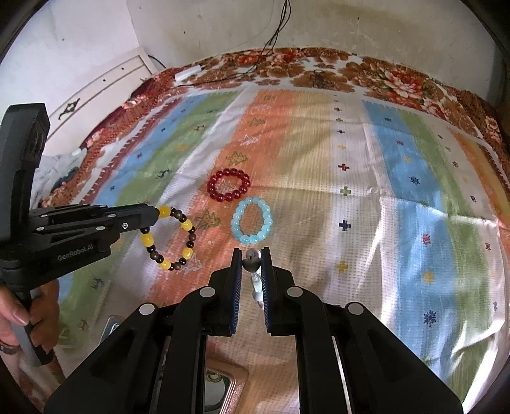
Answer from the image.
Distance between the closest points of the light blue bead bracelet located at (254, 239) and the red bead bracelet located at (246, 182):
1.1 cm
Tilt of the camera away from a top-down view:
37°
